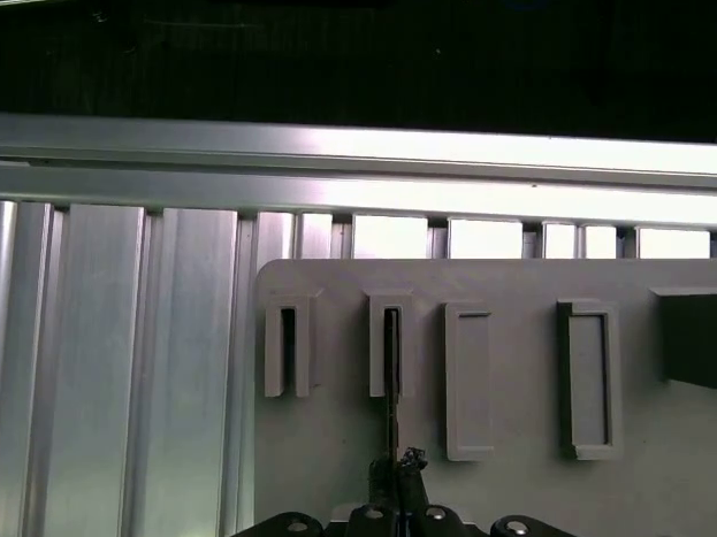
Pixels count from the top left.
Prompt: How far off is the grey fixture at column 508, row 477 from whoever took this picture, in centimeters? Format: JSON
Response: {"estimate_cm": 17.6}

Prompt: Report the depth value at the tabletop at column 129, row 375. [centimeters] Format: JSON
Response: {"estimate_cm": 18.1}

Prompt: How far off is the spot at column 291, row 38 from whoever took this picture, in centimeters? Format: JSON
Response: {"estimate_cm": 98.9}

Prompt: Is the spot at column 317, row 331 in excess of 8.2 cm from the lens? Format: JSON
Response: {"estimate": true}

